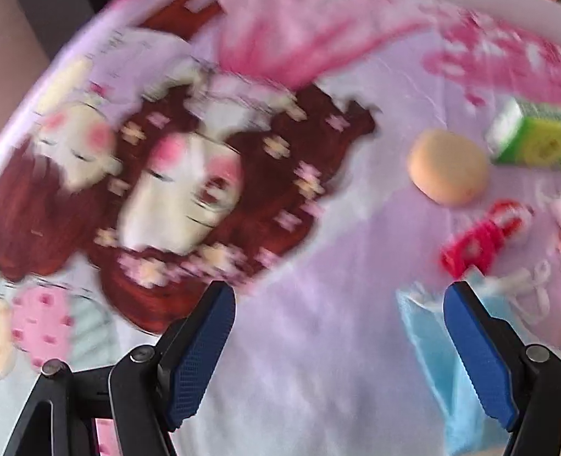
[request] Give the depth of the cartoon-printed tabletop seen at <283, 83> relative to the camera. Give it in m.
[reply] 0.230 metres
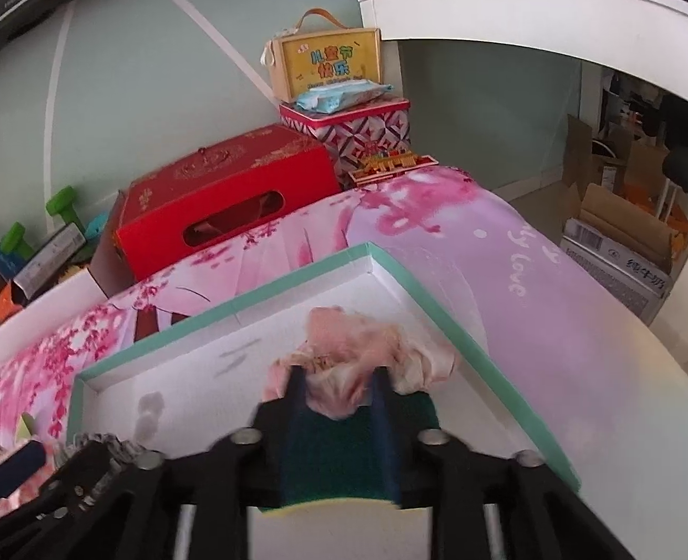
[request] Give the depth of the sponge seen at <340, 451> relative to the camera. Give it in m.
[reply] 0.142 metres
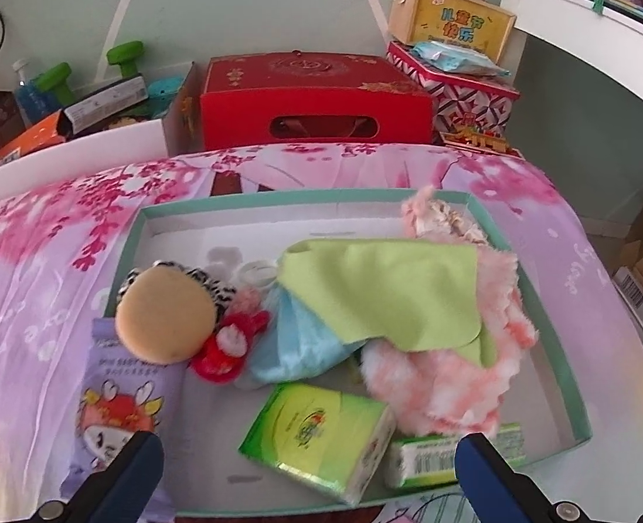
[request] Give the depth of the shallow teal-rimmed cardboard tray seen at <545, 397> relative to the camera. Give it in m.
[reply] 0.200 metres
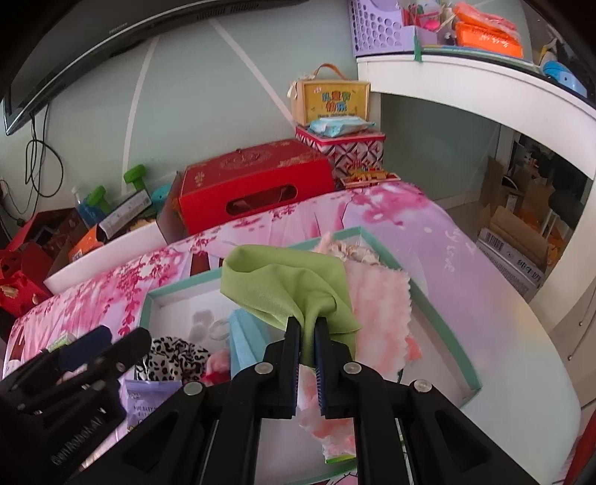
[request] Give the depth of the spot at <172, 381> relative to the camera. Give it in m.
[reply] 0.146 metres
